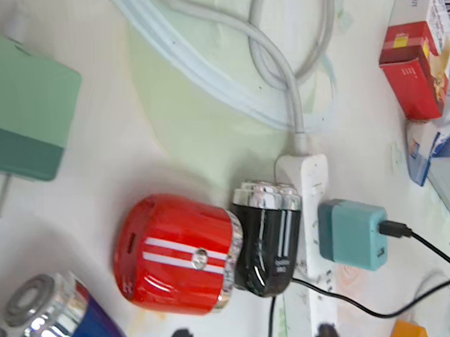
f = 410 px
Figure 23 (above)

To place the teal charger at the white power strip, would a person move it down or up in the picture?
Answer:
down
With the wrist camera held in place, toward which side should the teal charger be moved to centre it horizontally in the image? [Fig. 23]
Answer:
left
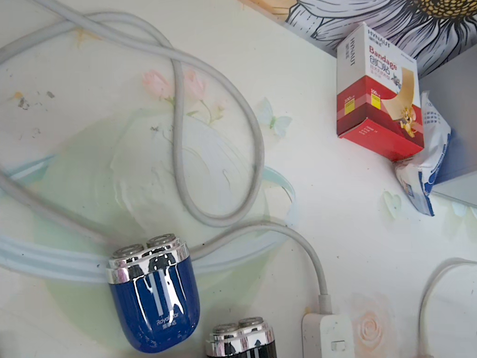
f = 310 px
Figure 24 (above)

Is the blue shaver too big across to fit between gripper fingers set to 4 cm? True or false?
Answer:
true
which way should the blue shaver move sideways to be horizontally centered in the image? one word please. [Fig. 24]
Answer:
right
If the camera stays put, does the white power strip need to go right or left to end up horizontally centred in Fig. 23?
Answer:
left
